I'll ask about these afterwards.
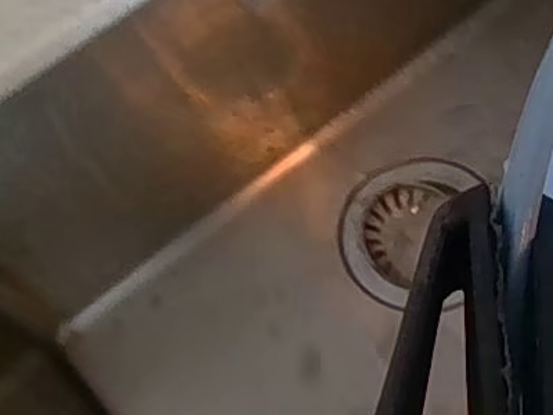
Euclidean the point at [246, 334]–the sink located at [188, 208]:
9.4 centimetres
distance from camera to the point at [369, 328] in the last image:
59.8 centimetres
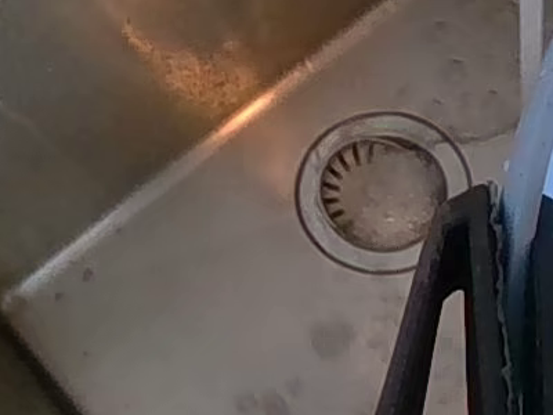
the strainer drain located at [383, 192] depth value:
60.3 centimetres
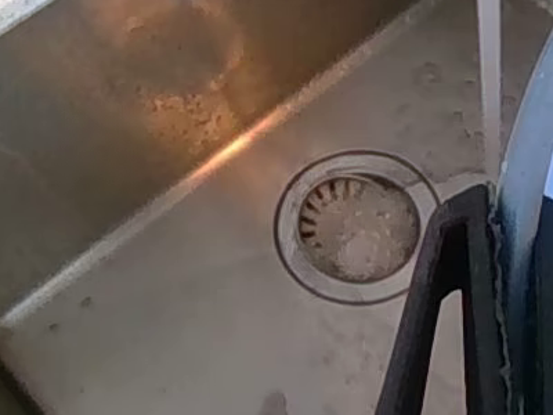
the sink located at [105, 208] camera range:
61.9 centimetres
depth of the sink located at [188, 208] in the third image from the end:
62.5 centimetres
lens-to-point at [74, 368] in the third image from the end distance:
61.1 centimetres
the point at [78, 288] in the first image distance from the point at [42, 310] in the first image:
2.6 centimetres
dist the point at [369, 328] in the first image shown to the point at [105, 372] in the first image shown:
17.6 centimetres
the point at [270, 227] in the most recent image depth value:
63.7 centimetres
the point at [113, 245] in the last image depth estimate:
64.2 centimetres
